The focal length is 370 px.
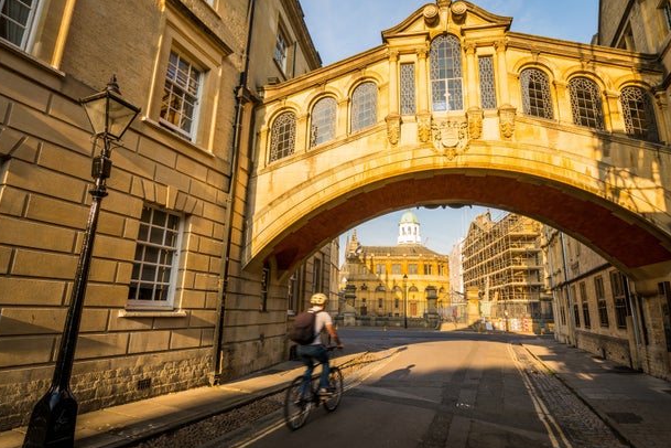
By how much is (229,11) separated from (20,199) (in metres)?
8.31

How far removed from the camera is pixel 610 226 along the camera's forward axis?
1032 centimetres

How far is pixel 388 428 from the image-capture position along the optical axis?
5961 millimetres

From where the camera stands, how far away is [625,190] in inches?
363

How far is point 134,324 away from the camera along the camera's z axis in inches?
313

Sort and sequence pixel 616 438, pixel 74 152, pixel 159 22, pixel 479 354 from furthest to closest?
pixel 479 354, pixel 159 22, pixel 74 152, pixel 616 438

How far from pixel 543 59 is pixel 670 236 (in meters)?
6.08

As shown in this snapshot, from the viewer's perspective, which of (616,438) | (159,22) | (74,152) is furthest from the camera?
(159,22)

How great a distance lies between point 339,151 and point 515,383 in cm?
831

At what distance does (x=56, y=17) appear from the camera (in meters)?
7.06

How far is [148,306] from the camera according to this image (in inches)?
335

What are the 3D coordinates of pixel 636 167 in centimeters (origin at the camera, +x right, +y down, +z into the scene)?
(804, -152, 942)

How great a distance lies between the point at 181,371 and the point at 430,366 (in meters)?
7.92

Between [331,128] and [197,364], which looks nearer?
[197,364]

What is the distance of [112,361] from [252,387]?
319cm

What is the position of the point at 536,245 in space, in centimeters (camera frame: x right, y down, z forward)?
(2767, 293, 4961)

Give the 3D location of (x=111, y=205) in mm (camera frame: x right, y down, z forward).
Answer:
(-4364, -363, 7728)

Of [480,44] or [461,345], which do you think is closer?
[480,44]

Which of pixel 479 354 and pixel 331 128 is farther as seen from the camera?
pixel 479 354

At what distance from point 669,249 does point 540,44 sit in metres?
6.78

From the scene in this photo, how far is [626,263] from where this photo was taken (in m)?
10.9

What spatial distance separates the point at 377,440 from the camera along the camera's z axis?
5387 mm

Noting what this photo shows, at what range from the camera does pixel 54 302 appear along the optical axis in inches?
260
